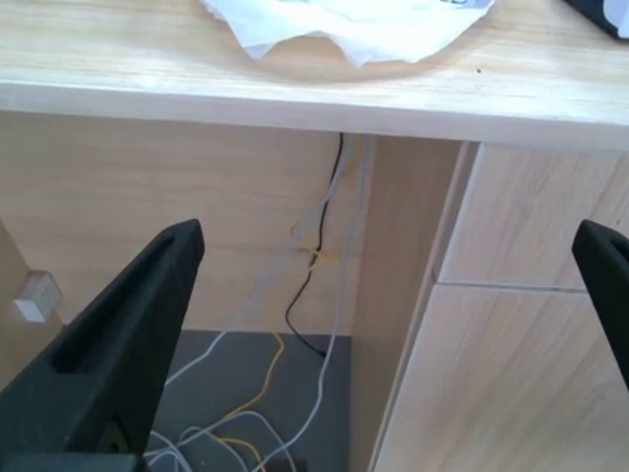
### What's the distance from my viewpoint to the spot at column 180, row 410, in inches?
I'd estimate 44.6 in.

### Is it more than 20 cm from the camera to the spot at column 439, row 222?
Yes

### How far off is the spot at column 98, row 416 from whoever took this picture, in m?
0.079 m, roughly.

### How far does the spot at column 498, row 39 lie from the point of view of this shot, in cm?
About 33.3 cm from the camera.

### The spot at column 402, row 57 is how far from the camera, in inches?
Looks like 11.8 in.

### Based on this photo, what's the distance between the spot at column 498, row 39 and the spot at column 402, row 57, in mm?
Approximately 86 mm.

